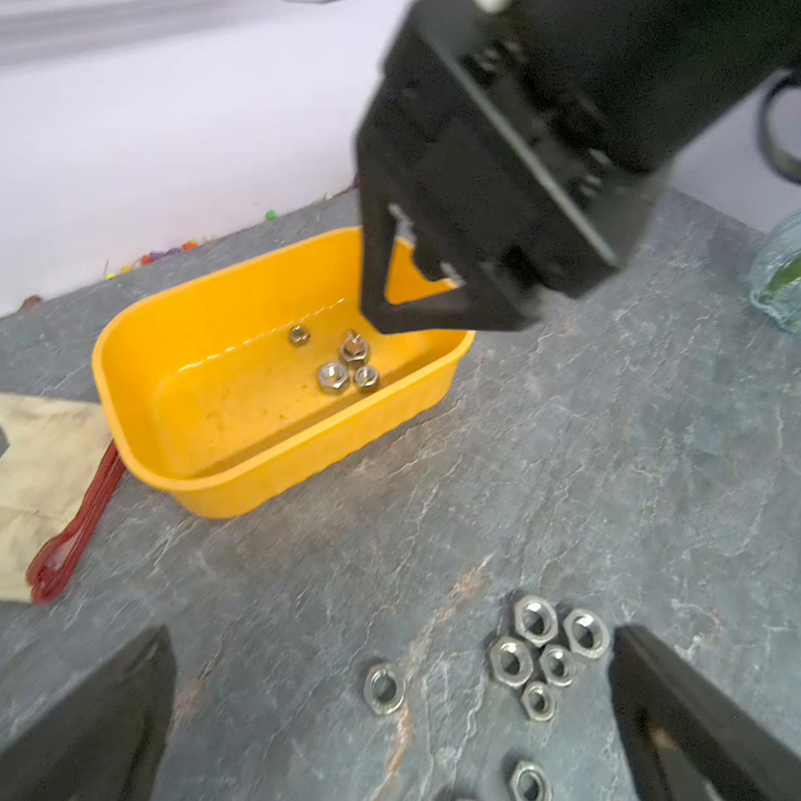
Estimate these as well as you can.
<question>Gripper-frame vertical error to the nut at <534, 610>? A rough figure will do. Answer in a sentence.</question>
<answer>Shift 139 millimeters down.</answer>
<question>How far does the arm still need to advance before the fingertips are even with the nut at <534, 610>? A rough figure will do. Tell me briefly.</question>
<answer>About 121 millimeters.</answer>
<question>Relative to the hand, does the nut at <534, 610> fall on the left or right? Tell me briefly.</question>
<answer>Right.</answer>
